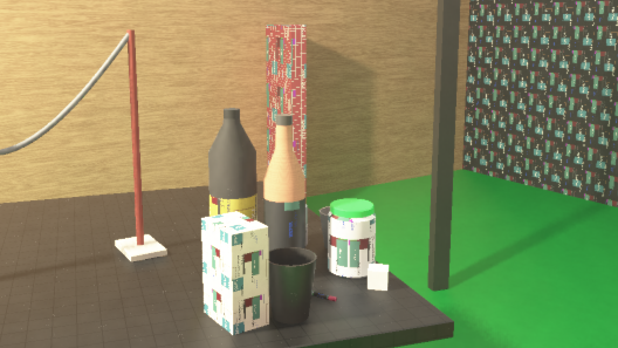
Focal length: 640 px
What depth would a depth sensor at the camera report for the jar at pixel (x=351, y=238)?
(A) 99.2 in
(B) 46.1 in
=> (B) 46.1 in
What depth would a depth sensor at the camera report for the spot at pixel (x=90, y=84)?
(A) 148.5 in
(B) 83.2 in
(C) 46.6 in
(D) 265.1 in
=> (C) 46.6 in
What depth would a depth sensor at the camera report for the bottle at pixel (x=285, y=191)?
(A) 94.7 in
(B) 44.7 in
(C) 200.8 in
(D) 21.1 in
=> (B) 44.7 in
